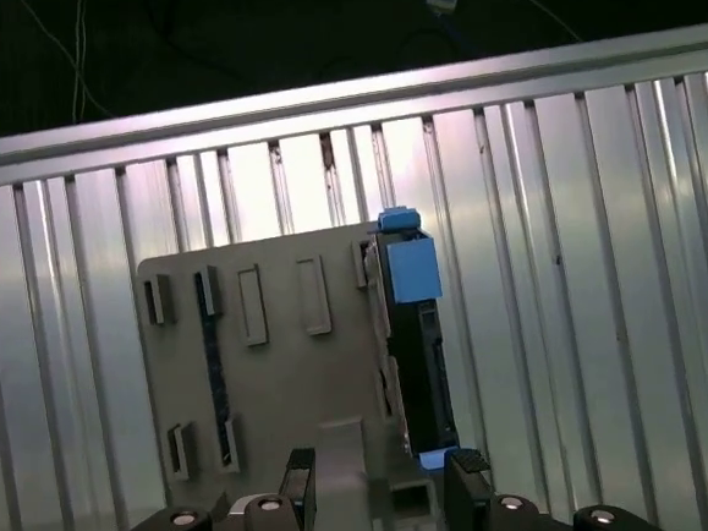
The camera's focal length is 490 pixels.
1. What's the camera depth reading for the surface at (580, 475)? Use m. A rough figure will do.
The surface at (580, 475) sits about 0.36 m away.
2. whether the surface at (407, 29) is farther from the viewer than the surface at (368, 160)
yes
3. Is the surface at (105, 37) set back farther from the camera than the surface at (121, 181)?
yes
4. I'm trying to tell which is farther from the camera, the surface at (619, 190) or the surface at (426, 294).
It's the surface at (619, 190).
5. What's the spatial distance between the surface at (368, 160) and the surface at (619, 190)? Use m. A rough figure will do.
I'd say 0.20 m.
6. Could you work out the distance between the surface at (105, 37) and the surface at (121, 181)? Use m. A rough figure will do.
It's about 1.10 m.
